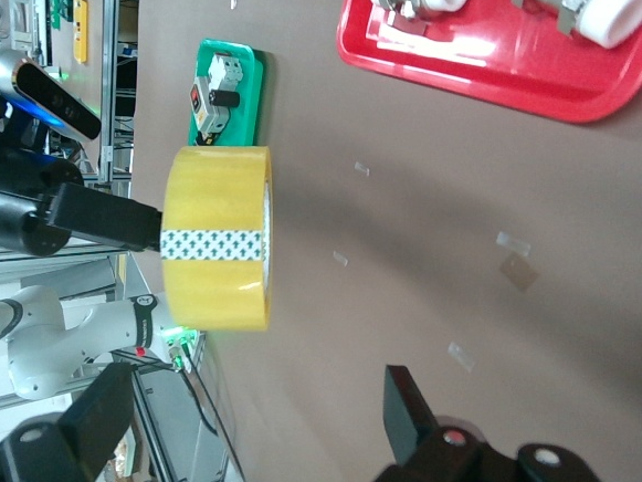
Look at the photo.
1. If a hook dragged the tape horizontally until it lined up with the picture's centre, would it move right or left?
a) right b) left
a)
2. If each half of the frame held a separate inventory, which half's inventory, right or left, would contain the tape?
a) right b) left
b)
